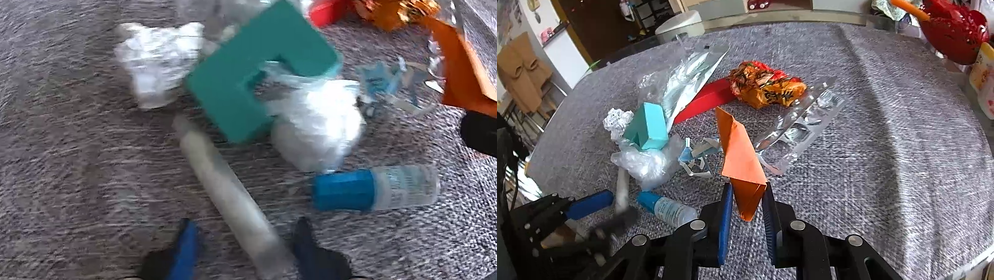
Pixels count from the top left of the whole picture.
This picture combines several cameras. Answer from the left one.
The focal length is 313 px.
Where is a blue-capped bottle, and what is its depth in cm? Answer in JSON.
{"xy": [374, 185], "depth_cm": 12.1}
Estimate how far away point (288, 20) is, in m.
0.12
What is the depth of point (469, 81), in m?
0.12
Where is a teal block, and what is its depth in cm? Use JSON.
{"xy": [231, 82], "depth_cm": 13.0}
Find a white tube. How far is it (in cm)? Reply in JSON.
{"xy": [226, 193], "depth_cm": 12.9}
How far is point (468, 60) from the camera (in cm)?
12.0
